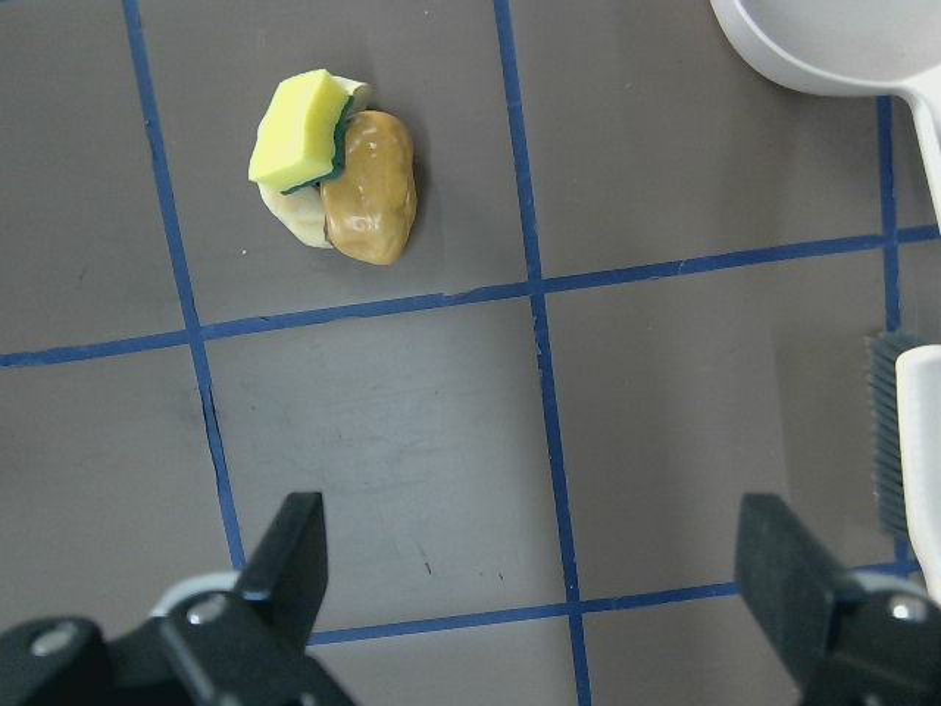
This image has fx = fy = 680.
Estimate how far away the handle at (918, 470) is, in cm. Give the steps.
Actual size ~ 13.7 cm
Opposite edges: (918, 347), (918, 558)
Apparent size = 558 - 347 = 211 px
Distance = focal length * actual size / apparent size = 680 * 13.7 / 211 = 44.2 cm
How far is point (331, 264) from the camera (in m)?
0.46
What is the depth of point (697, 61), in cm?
44.0
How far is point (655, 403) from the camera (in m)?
0.47
